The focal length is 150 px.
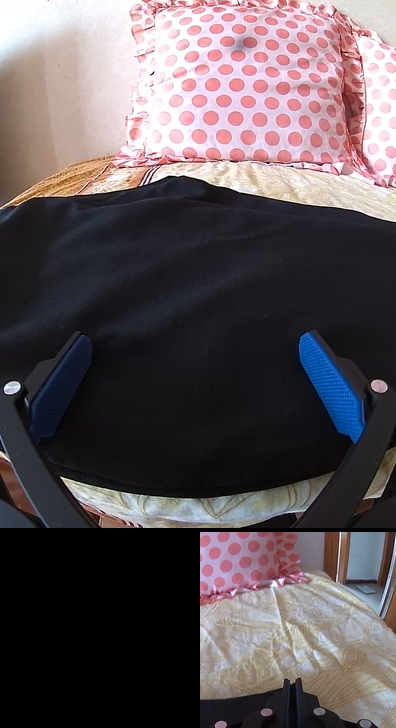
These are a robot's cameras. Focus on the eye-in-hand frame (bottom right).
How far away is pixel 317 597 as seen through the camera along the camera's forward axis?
0.288 m

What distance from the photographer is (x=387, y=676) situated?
0.151m

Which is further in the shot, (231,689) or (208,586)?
(208,586)

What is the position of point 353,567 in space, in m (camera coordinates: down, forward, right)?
(-1.064, 2.219, 0.923)

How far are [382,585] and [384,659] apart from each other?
112.43 inches

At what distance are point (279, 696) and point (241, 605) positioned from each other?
226 millimetres

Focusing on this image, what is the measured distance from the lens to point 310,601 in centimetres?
27.4

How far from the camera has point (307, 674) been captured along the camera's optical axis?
0.516 ft

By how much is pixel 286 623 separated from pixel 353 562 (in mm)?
2411

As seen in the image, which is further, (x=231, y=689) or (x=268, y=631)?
(x=268, y=631)

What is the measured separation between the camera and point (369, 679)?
0.149 meters

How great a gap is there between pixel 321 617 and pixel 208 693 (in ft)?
0.638

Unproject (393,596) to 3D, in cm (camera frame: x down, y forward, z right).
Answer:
(-35.9, 122.6, 94.4)

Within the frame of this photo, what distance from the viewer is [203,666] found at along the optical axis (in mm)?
161

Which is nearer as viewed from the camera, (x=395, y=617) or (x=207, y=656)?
(x=207, y=656)

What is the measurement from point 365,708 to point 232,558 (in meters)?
0.348

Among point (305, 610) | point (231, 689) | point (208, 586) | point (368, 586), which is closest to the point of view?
point (231, 689)

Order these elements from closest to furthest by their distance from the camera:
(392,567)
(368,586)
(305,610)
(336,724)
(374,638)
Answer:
1. (336,724)
2. (374,638)
3. (305,610)
4. (392,567)
5. (368,586)

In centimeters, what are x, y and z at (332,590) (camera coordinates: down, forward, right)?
(-8.8, 31.3, 7.6)

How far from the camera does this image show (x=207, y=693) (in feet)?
0.437

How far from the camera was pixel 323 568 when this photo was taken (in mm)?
566

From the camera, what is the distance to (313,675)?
156 mm

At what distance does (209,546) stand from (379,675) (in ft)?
1.251
